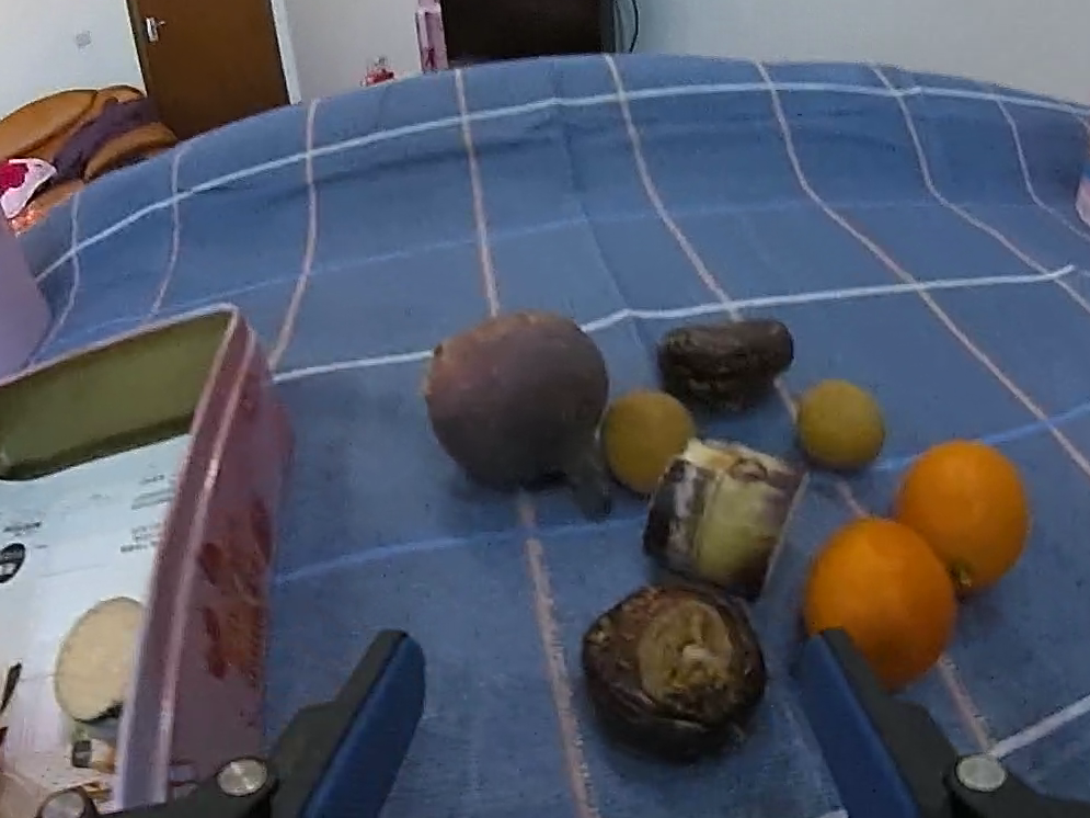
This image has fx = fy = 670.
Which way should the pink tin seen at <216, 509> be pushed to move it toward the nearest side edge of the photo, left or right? left
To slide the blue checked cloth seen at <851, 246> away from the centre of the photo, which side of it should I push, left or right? left
